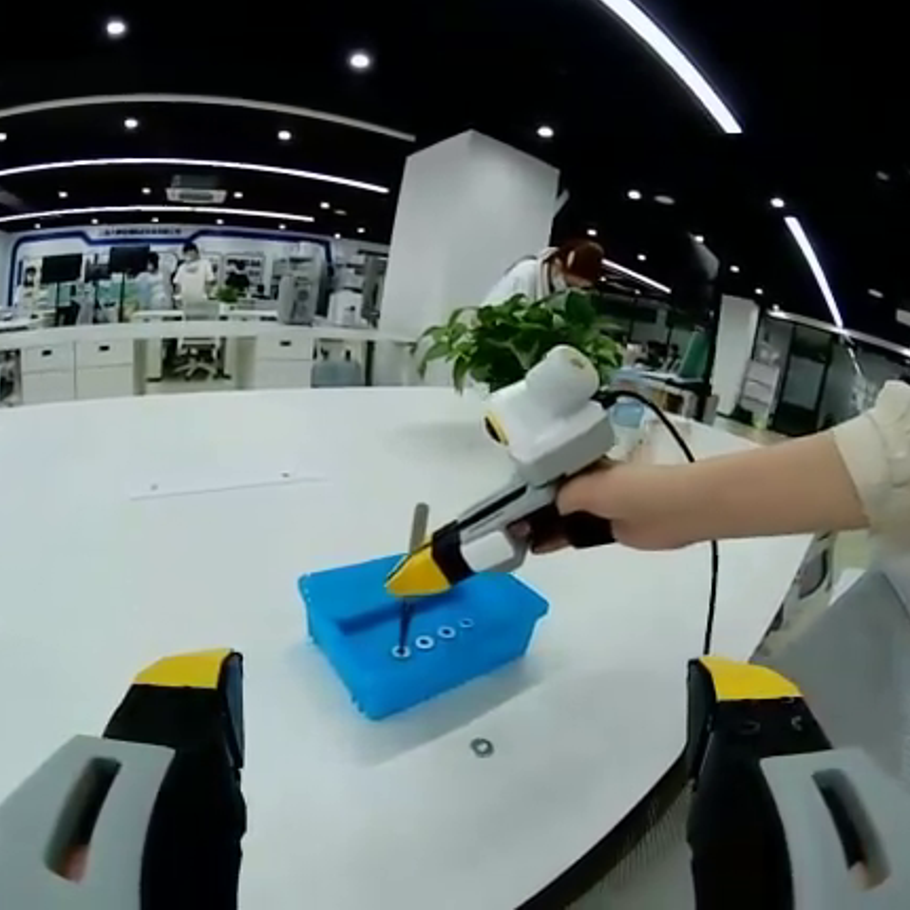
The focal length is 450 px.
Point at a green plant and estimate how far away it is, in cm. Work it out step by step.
Location: (490, 345)
Opposite edges: (427, 349), (602, 335)
Size in pixels = sqrt((602 - 427)^2 + (349 - 335)^2) = 176 px
Actual size: about 33.3 cm
Distance = focal length * actual size / size in pixels = 450 * 33.3 / 176 = 85.1 cm
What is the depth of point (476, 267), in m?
3.014
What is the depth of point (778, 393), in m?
4.667
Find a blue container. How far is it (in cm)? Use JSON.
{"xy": [364, 630], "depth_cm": 34.5}
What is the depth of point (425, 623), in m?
0.367
